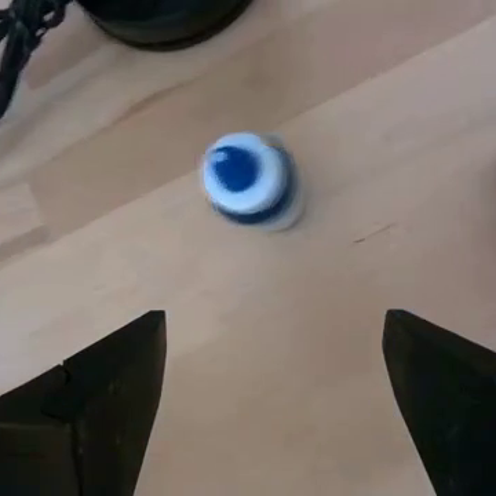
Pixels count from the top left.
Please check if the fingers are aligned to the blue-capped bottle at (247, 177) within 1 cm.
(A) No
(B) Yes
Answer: A
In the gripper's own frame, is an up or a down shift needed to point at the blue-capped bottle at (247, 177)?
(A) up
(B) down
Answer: A
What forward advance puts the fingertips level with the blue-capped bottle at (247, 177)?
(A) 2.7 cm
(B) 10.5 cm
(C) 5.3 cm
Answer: C
